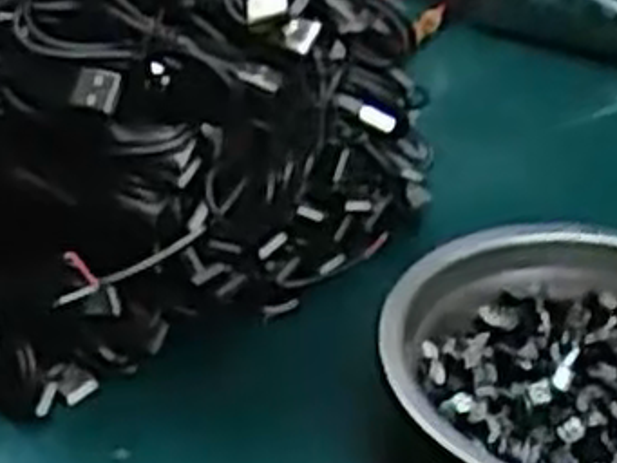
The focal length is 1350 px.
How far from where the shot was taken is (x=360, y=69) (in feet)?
1.655

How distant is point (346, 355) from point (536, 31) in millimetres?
269

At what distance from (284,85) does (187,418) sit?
11.6 cm

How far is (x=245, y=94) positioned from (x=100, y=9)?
0.053m

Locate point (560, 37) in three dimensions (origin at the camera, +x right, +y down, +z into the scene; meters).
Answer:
(0.123, -0.096, 0.672)

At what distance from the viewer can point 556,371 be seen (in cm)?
46.4

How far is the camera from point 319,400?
45.5 centimetres

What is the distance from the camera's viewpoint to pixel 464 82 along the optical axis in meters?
0.697

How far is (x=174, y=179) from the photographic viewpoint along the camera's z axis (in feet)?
1.365

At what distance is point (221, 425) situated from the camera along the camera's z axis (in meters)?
0.444

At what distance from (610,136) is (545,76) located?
0.044 metres

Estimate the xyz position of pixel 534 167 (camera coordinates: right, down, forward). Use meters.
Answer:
(0.115, -0.033, 0.700)

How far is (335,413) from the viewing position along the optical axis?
44.9 cm

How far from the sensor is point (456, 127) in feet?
2.320

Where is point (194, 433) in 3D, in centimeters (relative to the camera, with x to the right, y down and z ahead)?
(-3.7, 6.6, 44.1)

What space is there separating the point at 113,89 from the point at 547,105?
337 millimetres

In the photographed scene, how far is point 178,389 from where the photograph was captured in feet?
1.498
